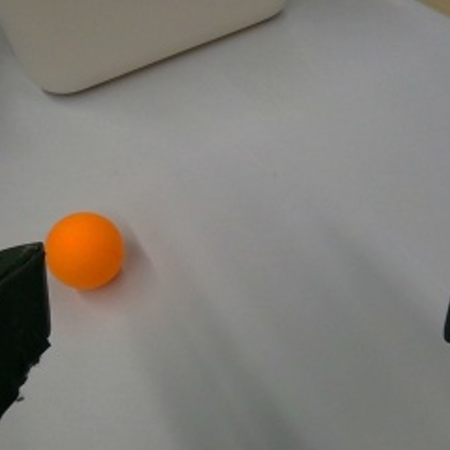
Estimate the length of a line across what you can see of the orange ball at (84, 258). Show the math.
Real span ≈ 3.9 cm
Endpoints: (84, 212), (84, 289)
Span in the image = 289 − 212 = 77 px
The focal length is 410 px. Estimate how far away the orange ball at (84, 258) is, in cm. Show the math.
Depth = focal length × real span / span in the image = 410 × 3.9 / 77 = 20.8 cm
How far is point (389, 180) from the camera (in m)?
0.253
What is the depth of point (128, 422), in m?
0.182
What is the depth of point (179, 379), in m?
0.192
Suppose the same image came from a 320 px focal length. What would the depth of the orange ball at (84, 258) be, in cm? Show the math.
Depth = focal length × real span / span in the image = 320 × 3.9 / 77 = 16.2 cm
